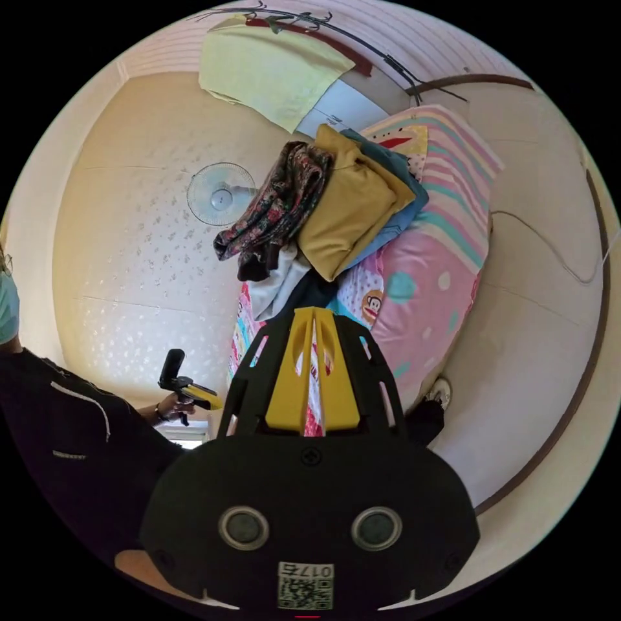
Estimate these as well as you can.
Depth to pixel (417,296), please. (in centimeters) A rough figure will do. around 42 centimeters
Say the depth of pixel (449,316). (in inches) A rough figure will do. around 20 inches
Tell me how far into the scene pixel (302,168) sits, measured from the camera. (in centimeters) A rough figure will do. around 32 centimeters
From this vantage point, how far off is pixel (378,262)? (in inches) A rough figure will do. around 18 inches
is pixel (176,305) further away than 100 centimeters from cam yes
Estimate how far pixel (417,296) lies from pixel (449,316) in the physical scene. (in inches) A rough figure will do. around 8 inches
